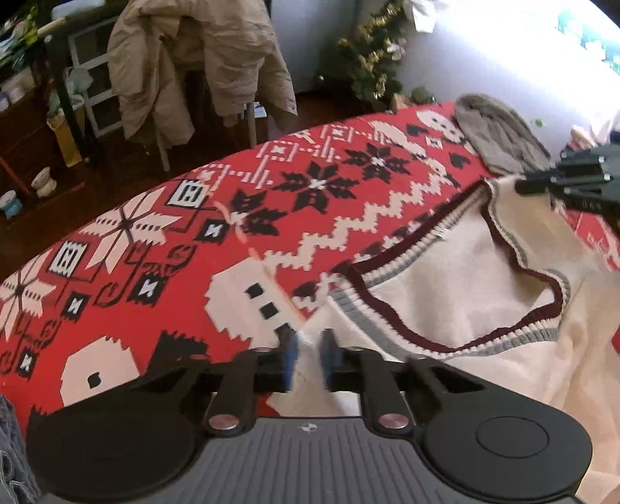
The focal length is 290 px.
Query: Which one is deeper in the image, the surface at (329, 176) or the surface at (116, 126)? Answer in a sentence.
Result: For the surface at (116, 126) versus the surface at (329, 176), the deeper object is the surface at (116, 126).
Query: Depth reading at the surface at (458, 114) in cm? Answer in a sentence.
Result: The surface at (458, 114) sits 36.9 cm from the camera.
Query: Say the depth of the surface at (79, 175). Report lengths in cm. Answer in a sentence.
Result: From where the picture was taken, the surface at (79, 175) is about 98.0 cm away.
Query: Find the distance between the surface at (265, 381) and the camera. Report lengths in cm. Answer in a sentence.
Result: From the viewpoint of this photo, the surface at (265, 381) is 9.0 cm away.
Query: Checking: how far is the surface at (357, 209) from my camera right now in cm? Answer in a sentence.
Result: Looking through the camera, the surface at (357, 209) is about 24.4 cm away.
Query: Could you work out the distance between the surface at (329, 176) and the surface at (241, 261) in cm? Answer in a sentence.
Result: The 3D distance between the surface at (329, 176) and the surface at (241, 261) comes to 12.5 cm.
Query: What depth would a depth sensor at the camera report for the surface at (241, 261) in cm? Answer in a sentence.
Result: Judging by eye, the surface at (241, 261) is 20.4 cm from the camera.
